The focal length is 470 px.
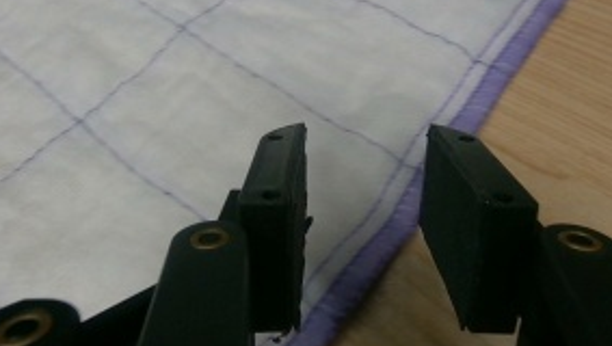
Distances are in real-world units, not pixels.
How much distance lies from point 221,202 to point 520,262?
8.0cm

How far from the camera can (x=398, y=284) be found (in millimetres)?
115

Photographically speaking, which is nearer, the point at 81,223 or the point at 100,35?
the point at 81,223

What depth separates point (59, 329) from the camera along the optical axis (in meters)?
0.059

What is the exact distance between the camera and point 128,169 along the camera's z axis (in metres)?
0.136

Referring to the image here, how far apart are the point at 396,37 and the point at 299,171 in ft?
0.269

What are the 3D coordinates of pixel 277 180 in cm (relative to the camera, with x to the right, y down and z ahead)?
(-0.5, 0.1, 7.9)

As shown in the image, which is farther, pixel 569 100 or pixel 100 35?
pixel 100 35

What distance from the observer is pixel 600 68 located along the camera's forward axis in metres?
0.141

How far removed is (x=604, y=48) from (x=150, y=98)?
0.477 feet

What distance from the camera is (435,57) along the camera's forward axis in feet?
0.484

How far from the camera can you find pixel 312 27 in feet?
0.517

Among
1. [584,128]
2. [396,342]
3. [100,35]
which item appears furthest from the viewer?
[100,35]

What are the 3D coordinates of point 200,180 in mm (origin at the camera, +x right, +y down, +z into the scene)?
(-29, 2, 133)

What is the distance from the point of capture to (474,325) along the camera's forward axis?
0.078 metres

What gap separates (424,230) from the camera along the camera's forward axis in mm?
115

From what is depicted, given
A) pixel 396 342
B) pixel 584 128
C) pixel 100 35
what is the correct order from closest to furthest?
pixel 396 342 → pixel 584 128 → pixel 100 35

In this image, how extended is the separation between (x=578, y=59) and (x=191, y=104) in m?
0.122

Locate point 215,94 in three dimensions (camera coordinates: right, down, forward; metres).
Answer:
(-0.028, -0.025, 0.147)

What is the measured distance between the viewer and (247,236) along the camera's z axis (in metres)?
0.074

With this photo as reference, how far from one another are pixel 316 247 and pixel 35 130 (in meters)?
0.095

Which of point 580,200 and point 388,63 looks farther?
point 388,63

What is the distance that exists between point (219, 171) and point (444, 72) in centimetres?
7.5
